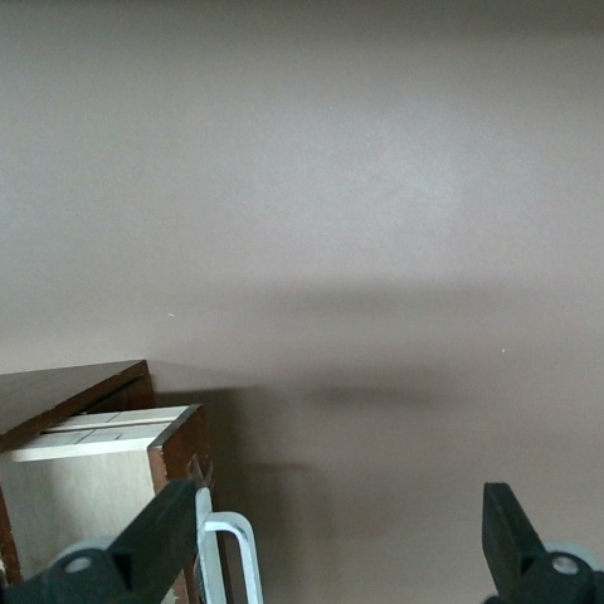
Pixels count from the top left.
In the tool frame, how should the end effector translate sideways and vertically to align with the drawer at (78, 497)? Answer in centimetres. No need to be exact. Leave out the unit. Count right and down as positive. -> -22, 13
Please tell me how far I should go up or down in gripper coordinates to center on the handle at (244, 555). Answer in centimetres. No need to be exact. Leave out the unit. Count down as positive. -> 16
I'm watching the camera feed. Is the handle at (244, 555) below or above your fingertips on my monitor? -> below
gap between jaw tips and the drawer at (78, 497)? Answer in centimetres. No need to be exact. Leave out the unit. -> 33
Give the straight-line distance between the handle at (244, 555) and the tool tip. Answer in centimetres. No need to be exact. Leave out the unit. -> 24
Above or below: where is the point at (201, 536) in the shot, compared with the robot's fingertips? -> below
